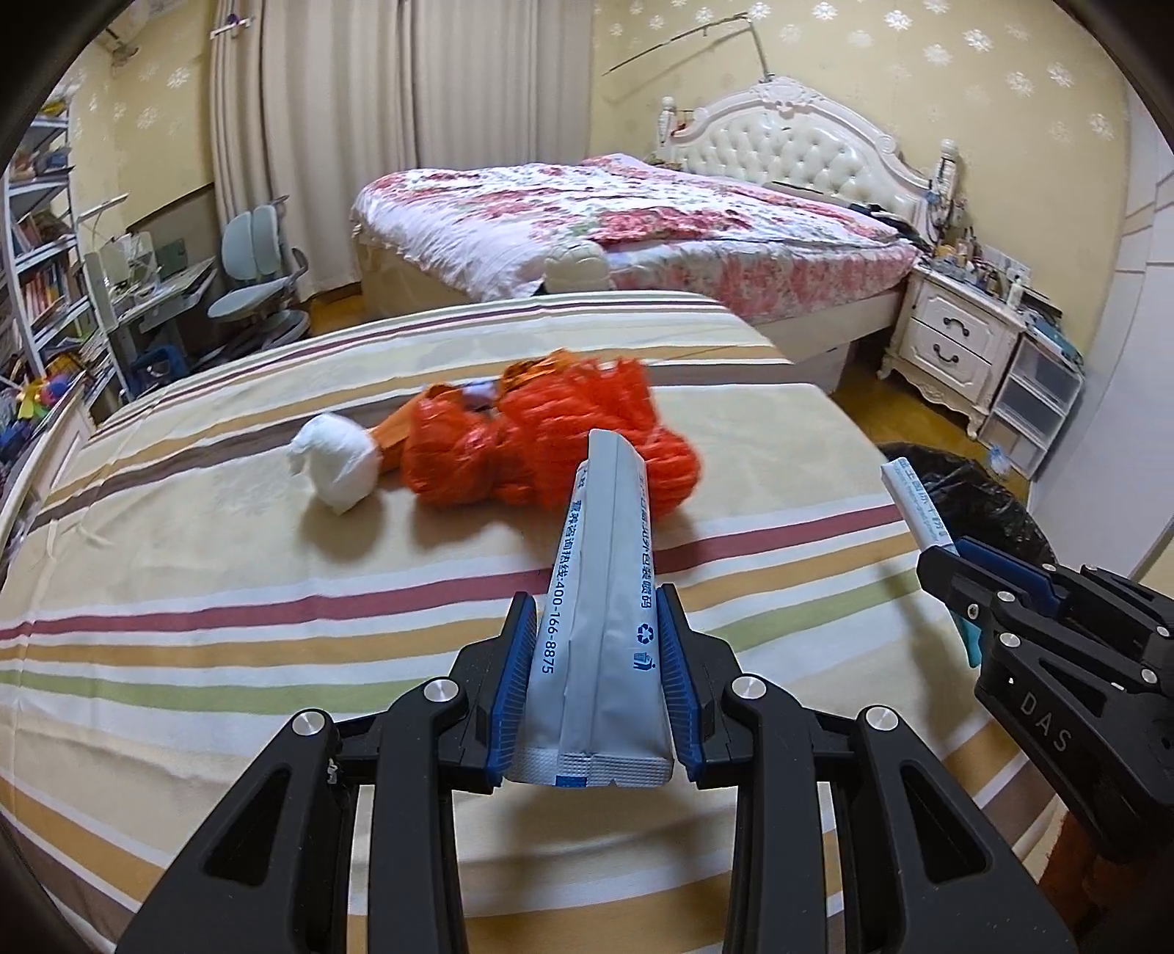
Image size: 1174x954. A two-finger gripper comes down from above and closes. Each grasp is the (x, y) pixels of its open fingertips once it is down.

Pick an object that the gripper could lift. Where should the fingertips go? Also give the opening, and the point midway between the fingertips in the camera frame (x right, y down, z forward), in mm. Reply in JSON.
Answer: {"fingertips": [[285, 510], [401, 453]], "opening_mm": 64, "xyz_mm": [-118, -6, 190]}

